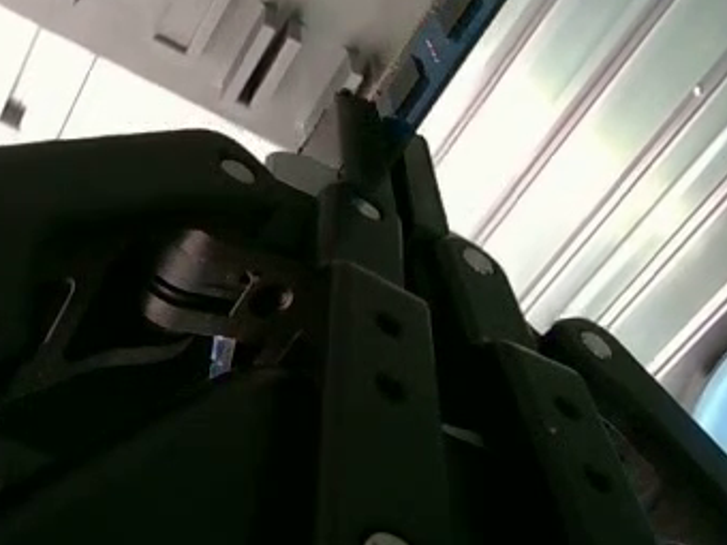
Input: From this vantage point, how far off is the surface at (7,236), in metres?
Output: About 0.083 metres.
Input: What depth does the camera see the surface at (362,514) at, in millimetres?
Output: About 72 millimetres.
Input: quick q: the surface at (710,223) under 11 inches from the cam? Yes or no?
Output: No.
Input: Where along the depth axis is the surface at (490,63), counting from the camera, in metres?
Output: About 0.331 metres.
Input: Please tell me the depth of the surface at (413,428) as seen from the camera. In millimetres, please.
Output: About 85 millimetres.
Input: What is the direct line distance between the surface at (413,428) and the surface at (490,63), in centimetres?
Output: About 26.9 centimetres.
